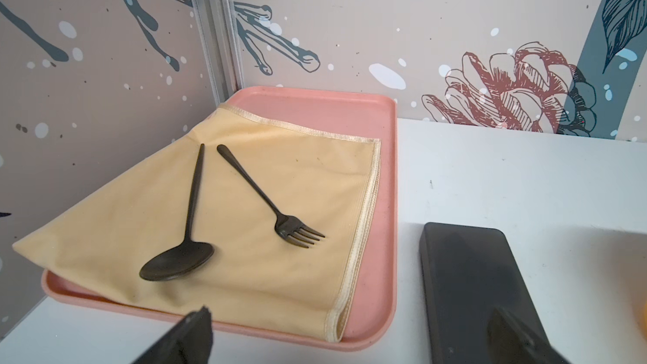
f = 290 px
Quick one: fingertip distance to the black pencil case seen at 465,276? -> 14.8 cm.
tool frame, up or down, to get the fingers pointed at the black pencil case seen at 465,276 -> Down.
